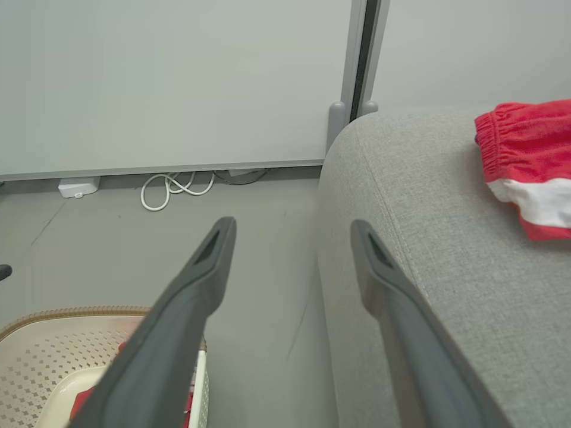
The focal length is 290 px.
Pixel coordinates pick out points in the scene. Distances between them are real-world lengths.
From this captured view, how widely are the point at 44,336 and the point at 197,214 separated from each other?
409mm

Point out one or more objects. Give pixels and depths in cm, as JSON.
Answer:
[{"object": "seat", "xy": [482, 297], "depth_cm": 18.3}]

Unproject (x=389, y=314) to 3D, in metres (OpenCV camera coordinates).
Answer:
(0.025, 0.024, 0.069)

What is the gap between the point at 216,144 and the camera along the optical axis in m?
0.742

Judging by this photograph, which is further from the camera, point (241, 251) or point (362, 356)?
point (241, 251)

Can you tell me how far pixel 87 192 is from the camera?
0.817m

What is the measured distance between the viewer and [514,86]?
665 mm

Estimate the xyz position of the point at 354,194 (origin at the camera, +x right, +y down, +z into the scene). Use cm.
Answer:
(7.6, -2.2, 32.2)

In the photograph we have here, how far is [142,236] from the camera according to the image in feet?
2.296

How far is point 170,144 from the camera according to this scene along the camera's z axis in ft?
2.408

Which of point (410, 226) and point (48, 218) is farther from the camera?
point (48, 218)

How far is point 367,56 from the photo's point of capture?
61.9cm

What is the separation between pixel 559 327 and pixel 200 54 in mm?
680

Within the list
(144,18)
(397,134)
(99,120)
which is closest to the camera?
(397,134)

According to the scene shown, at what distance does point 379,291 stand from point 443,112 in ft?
1.291

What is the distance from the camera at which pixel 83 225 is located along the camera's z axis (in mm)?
729

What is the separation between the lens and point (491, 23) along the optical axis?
56.9 cm

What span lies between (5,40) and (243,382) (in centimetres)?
78.7
